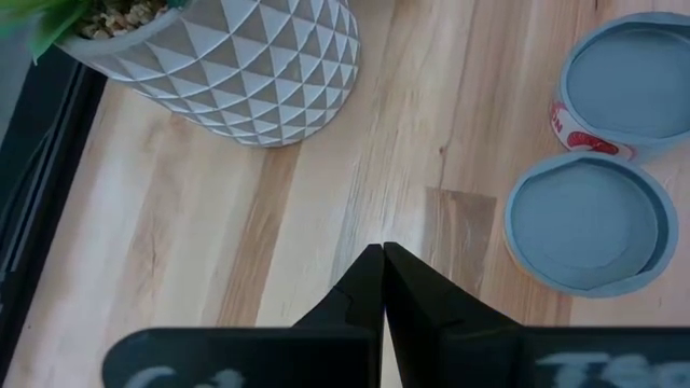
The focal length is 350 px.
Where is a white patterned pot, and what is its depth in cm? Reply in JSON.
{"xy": [245, 63], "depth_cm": 15.9}
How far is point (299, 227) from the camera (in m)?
0.237
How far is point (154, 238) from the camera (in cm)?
27.9
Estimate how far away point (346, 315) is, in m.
0.062
